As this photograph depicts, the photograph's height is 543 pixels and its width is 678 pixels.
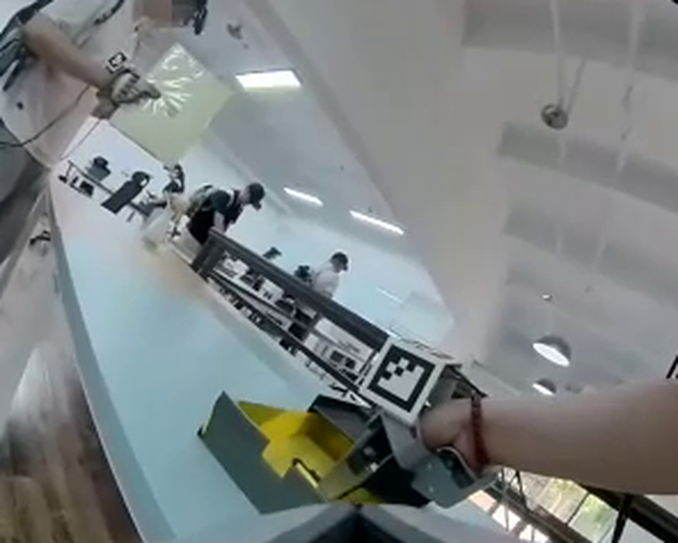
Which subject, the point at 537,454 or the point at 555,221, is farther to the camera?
the point at 555,221

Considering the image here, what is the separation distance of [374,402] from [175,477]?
18.3cm

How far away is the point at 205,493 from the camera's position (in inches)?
8.89

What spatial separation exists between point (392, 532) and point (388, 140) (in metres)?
2.904

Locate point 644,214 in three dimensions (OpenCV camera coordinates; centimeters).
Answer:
(292.2, -69.3, 273.3)

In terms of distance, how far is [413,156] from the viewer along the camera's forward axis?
2.988 metres

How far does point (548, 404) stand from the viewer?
0.253 meters

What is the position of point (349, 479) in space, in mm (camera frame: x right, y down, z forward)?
(9, 200, 294)

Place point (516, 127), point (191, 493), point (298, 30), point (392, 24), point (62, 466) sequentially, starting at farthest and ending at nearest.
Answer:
point (516, 127), point (392, 24), point (298, 30), point (62, 466), point (191, 493)

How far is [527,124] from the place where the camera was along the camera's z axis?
3.047 metres

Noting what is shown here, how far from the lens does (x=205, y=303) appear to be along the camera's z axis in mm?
1046

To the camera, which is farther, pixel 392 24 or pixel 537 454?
pixel 392 24

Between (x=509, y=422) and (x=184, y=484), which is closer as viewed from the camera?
(x=184, y=484)

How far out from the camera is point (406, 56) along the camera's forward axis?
244.3 cm

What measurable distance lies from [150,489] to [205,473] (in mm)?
65

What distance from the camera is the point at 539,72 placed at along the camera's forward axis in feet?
8.168

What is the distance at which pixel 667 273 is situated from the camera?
289.5 centimetres

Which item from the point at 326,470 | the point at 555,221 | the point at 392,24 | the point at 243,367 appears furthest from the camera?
the point at 555,221

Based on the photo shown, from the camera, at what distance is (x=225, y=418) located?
29.7cm

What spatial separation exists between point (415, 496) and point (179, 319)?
59.6 cm

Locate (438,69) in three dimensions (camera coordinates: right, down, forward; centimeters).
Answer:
(78.2, -167.1, 267.9)

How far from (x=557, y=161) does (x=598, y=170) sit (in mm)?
409

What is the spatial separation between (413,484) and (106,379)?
0.316m
